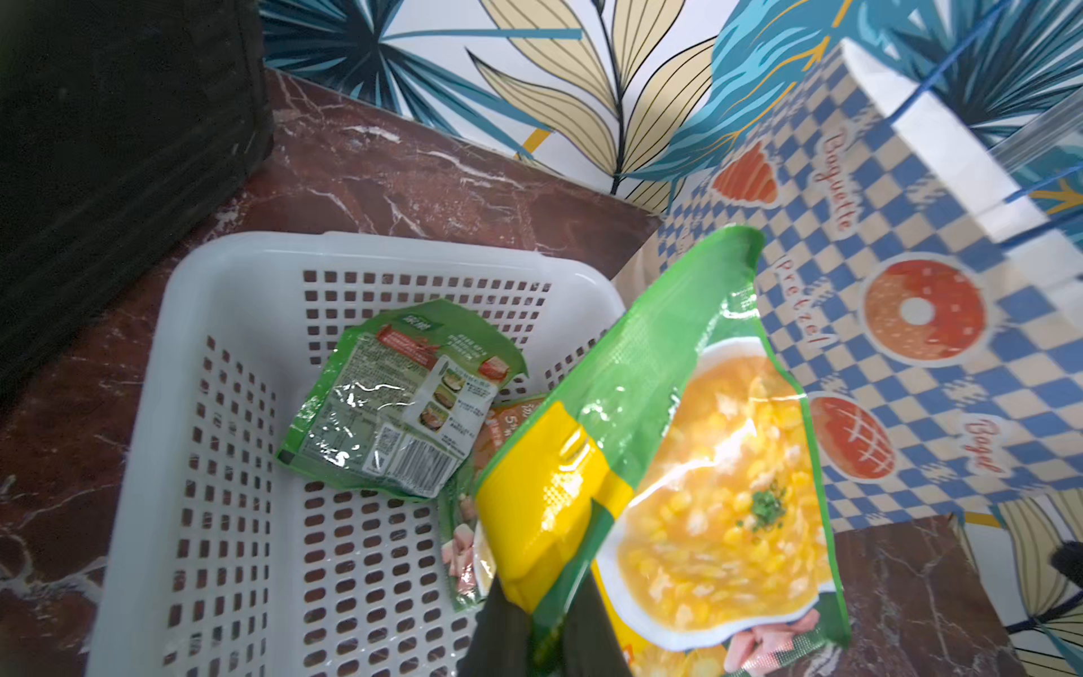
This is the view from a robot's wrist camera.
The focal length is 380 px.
**Question:** If arms enter from the left and right edges of the photo and the nearer arm always does the grasp, should the left arm take the white basket at (268, 574)?
**Answer:** Yes

**Question:** Suppose someone pokes the black case at (137, 109) so it slides left in the picture; does it go away from the centre or toward the centre of the frame?
**Answer:** Away from the centre

**Question:** Which half of the photo should I crop off to remove the part of the black case at (137, 109), left or right?
**Answer:** Left

